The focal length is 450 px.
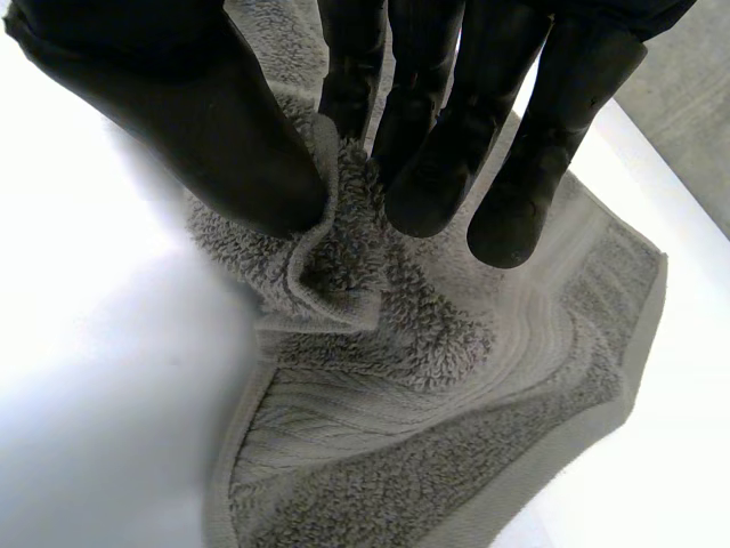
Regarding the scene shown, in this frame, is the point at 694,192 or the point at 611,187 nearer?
the point at 611,187

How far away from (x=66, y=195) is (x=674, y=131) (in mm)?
705

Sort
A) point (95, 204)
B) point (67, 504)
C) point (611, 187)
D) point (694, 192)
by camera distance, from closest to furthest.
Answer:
point (67, 504), point (95, 204), point (611, 187), point (694, 192)

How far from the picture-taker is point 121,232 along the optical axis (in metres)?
0.160

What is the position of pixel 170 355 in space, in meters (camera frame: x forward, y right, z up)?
(0.148, -0.063, -0.028)

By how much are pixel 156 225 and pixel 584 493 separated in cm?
22.1

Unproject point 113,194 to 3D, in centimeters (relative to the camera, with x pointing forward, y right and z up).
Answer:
(16.6, -9.2, 2.8)

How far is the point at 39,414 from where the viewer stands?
126 mm

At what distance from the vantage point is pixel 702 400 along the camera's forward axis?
1.004 feet

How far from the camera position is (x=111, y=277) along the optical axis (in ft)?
0.497

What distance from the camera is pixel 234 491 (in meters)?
0.136

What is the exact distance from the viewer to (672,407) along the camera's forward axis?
0.929 feet

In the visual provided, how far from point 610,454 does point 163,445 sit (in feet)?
0.707

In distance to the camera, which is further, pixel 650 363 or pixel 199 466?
pixel 650 363

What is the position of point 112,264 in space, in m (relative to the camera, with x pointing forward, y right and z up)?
(0.154, -0.085, 0.002)

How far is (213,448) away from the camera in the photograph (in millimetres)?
141

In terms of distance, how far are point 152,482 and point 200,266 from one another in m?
0.073

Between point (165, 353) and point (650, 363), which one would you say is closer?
point (165, 353)

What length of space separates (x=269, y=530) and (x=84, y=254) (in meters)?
0.108

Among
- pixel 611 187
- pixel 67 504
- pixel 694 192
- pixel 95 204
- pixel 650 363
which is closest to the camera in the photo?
pixel 67 504

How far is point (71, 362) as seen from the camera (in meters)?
0.135

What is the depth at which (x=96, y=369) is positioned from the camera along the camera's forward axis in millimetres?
137

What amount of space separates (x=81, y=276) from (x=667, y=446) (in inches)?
12.18
